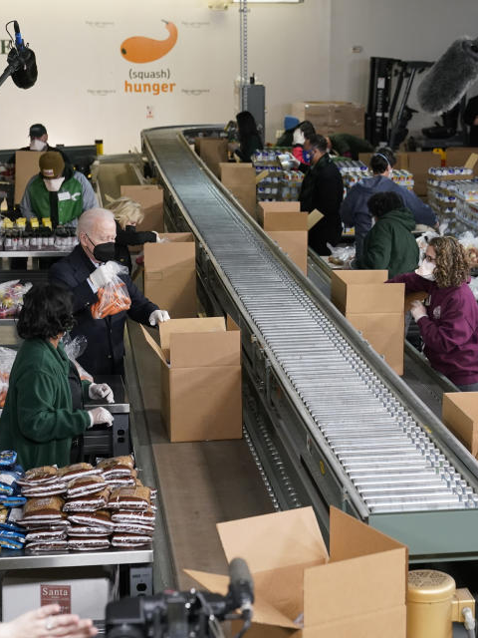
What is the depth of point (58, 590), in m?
3.385
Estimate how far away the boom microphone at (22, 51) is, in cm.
412.1
